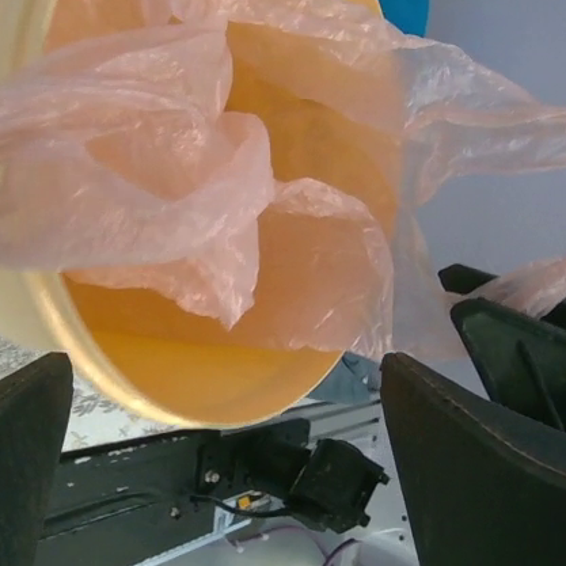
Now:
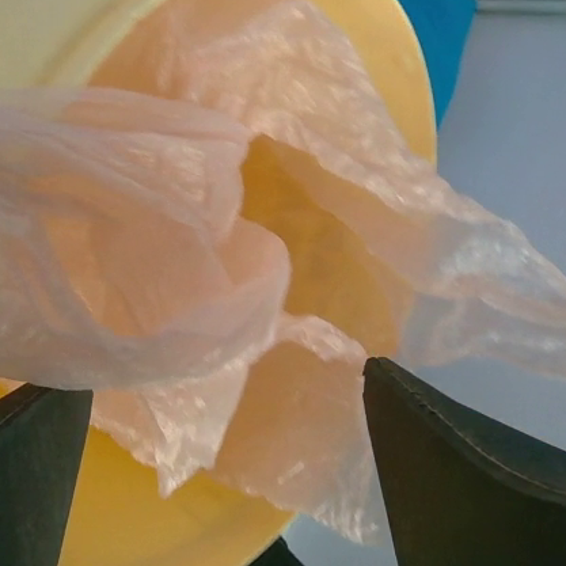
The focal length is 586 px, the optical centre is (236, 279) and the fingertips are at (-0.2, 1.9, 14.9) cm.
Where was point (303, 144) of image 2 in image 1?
[261, 17]
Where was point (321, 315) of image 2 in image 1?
[315, 178]
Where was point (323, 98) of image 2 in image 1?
out of view
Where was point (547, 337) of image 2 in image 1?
[511, 139]
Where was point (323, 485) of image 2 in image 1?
[354, 322]
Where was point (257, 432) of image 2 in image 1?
[290, 299]
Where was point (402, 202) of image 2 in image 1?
[355, 47]
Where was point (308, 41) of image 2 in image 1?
out of view
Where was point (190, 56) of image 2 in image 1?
out of view
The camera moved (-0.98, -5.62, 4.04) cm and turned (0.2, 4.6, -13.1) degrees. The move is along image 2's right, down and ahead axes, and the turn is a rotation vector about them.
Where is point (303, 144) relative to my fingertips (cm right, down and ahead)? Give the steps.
Match in image 1: (261, 17)
Lens distortion: small
With the camera's turn undone = (261, 17) rotated by (-0.2, -4.6, 13.1) degrees = (273, 28)
Parallax in y = 28 - 144 = -116 px
Pixels from centre = 28 - 279 = -251 px
Depth = (focal length * move down - pixels from centre * move ahead) / parallax = (586 * (-5.62) - (-251) * 4.04) / (-116) = (-3293.32 - (-1014.04)) / (-116) = -2279.28 / (-116) = 19.6 cm
Right of the camera = (x - centre x) * depth / focal length = (303 - 236) * 19.6 / 586 = 2.2 cm
Down from the camera = (y - centre y) * depth / focal length = (144 - 279) * 19.6 / 586 = -4.5 cm
Offset = (right, down, depth) - fingertips = (2.2, -4.5, 19.6) - (-0.2, 1.9, 14.9) = (2.4, -6.4, 4.7) cm
Between the fingers? no
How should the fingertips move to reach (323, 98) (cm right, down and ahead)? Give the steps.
Match in image 1: out of view, so can't triangulate
Depth by eye: about 19.1 cm
Right of the camera = (x - centre x) * depth / focal length = (323 - 236) * 19.1 / 586 = 2.8 cm
Down from the camera = (y - centre y) * depth / focal length = (98 - 279) * 19.1 / 586 = -5.9 cm
Offset = (right, down, depth) - fingertips = (2.8, -5.9, 19.1) - (-0.2, 1.9, 14.9) = (3.0, -7.8, 4.2) cm
Between the fingers? no
